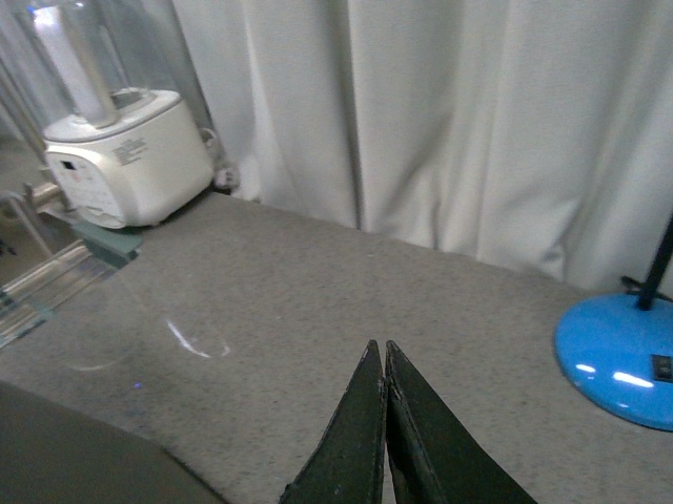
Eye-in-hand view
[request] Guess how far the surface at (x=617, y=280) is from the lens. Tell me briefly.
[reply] The z-distance from the camera to the surface at (x=617, y=280) is 0.424 meters.
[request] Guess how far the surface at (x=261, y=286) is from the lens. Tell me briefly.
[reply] The z-distance from the camera to the surface at (x=261, y=286) is 0.541 meters.
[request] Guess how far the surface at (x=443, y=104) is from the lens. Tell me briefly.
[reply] The z-distance from the camera to the surface at (x=443, y=104) is 0.457 meters.
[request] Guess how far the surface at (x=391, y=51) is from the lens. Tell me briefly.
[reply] The z-distance from the camera to the surface at (x=391, y=51) is 0.410 meters.
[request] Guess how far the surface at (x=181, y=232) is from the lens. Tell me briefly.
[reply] The z-distance from the camera to the surface at (x=181, y=232) is 0.682 meters.
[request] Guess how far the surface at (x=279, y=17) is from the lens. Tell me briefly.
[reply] The z-distance from the camera to the surface at (x=279, y=17) is 0.449 meters.
